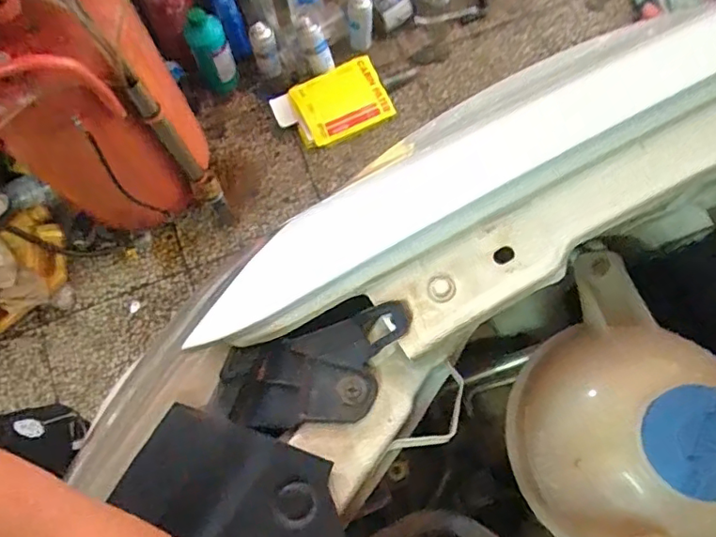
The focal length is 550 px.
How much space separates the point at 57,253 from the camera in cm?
132.6

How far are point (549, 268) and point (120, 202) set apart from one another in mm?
1186

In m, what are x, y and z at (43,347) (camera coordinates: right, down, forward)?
(-0.775, 0.196, 1.350)

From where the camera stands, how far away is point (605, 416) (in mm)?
353

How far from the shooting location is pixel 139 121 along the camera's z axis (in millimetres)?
1048

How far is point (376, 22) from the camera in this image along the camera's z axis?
153.1cm

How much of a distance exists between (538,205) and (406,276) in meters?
0.097

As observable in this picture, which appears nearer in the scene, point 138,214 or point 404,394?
point 404,394

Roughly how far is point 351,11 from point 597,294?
1325 mm

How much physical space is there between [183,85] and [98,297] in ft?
2.135

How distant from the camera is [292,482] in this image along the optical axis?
334mm

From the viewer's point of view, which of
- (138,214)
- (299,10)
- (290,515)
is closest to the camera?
(290,515)

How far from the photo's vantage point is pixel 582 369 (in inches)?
14.77

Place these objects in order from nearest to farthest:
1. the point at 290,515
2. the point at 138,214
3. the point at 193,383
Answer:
1. the point at 290,515
2. the point at 193,383
3. the point at 138,214

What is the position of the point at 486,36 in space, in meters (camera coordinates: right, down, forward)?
(0.376, -0.682, 1.606)

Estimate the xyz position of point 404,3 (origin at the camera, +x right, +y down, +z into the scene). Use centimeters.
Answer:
(12.9, -73.6, 151.8)

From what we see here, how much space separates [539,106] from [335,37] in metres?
1.371

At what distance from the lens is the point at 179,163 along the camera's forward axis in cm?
123.3

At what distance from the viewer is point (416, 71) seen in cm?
156.2

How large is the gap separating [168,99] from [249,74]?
410mm

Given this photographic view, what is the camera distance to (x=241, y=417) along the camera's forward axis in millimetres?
356

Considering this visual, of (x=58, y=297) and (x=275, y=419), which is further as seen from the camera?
(x=58, y=297)

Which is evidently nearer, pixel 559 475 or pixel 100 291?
pixel 559 475
